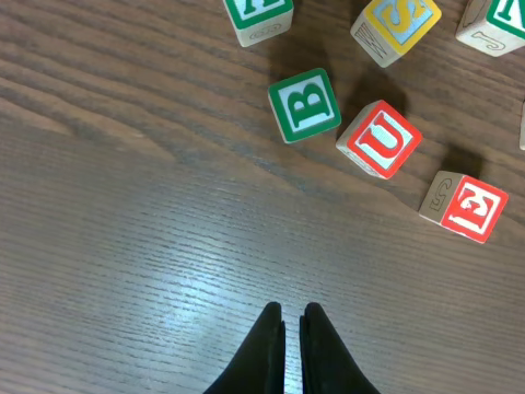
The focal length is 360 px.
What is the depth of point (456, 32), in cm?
20.5
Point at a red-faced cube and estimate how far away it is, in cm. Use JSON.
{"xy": [464, 204], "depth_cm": 18.9}
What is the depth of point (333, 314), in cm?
22.6
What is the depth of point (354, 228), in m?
0.219
